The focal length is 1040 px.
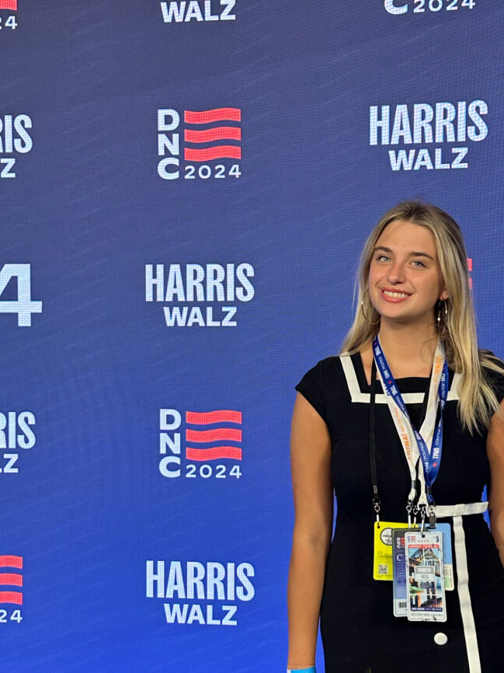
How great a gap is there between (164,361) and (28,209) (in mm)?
592

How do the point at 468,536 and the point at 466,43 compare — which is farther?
the point at 466,43

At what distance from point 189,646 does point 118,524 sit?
41 centimetres

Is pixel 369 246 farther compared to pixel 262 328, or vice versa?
pixel 262 328

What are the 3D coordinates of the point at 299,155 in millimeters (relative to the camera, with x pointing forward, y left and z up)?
(2957, -136, 509)

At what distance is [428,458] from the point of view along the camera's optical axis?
68.0 inches

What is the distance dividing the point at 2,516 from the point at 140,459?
17.5 inches

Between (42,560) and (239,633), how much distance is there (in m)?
0.62

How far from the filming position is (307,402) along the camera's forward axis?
6.01 ft

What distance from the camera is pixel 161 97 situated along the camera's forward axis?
301 centimetres

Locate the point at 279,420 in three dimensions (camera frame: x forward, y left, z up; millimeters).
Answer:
(2963, -79, -241)

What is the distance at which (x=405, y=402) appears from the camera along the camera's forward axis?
1.76 m

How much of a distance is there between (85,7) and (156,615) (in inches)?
69.5

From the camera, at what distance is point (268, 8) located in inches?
117

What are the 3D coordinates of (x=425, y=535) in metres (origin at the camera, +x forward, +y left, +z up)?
(1.69, -0.29, -0.33)

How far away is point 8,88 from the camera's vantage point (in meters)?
3.05

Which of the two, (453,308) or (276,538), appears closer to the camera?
(453,308)

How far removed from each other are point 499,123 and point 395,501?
4.90 feet

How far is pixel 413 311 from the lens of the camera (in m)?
1.75

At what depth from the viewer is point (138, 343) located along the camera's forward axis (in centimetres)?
302

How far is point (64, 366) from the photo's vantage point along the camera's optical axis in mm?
3032
